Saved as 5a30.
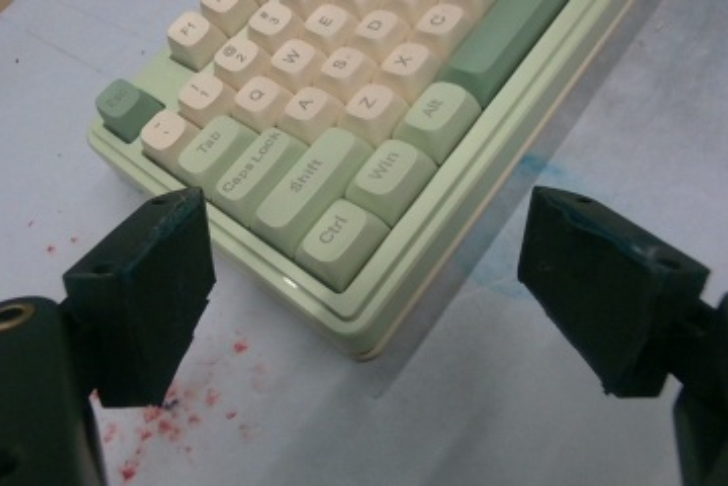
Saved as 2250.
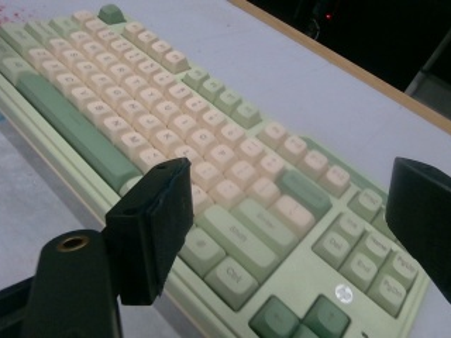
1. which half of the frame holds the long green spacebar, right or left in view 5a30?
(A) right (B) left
A
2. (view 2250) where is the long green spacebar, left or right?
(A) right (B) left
B
